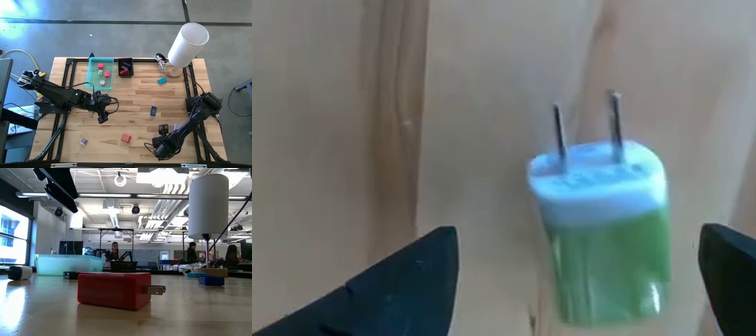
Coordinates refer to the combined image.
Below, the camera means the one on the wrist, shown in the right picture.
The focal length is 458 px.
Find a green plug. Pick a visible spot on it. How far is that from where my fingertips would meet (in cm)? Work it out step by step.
Where the fingertips would meet: pixel (589, 242), depth ≈ 10.9 cm
Green plug: pixel (599, 233), depth ≈ 9.6 cm
Forward = object depth − fingertip depth = 9.6 − 10.9 = -1.3 cm
Right of the fingertips ≈ 0.1 cm
Down from the fingertips ≈ -0.4 cm
Straight-line distance = √(forward² + right² + down²) = √((-1.3)² + 0.1² + (-0.4)²) = 1.4 cm
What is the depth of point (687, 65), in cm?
11.8
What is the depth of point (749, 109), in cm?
12.4
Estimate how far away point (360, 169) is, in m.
0.115
